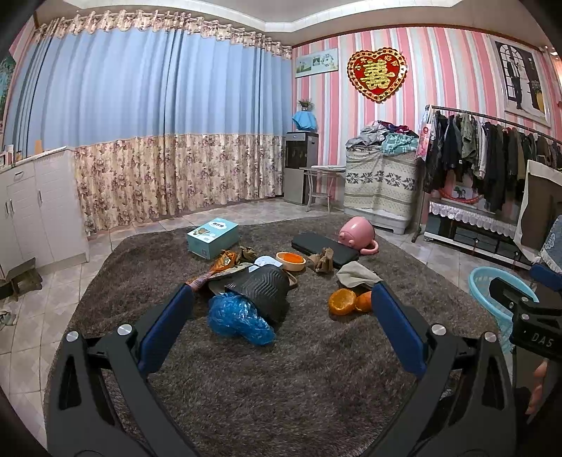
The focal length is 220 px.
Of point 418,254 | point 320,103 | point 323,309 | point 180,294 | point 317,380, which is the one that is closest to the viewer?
point 180,294

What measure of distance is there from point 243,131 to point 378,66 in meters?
2.006

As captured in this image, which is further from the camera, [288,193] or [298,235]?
[288,193]

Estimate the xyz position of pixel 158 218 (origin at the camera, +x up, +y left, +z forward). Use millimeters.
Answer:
(59, 1392, 2204)

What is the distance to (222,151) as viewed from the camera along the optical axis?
257.3cm

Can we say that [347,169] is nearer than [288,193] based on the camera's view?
Yes

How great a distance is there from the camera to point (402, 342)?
0.231 feet

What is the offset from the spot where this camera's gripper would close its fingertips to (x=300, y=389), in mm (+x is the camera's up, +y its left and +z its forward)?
(-143, -21, 52)

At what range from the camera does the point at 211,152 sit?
2.479 metres

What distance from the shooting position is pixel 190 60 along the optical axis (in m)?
1.851

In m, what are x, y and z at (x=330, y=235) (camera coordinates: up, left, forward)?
(-0.030, -0.134, 0.576)

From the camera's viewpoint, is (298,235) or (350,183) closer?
(298,235)

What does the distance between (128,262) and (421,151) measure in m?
2.190

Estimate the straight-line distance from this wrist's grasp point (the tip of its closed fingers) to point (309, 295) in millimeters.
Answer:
240

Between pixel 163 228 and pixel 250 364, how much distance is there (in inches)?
84.74

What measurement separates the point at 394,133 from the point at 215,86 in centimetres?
215.4

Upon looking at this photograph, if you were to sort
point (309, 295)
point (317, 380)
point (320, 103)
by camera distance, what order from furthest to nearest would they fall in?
point (320, 103) → point (309, 295) → point (317, 380)

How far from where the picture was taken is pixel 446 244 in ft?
5.667

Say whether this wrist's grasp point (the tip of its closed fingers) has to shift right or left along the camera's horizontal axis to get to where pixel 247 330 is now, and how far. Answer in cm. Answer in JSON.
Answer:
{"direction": "left", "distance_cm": 4.1}

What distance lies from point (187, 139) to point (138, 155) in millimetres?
606

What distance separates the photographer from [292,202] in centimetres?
315.0

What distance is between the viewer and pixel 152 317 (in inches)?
2.89

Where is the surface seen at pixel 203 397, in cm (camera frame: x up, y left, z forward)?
(-18.5, 8.3, 16.6)

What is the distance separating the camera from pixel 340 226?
0.626m

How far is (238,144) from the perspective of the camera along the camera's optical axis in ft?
8.820

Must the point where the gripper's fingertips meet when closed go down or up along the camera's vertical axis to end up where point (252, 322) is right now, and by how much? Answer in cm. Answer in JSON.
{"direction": "down", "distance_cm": 8.6}

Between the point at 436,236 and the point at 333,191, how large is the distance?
1.486 meters
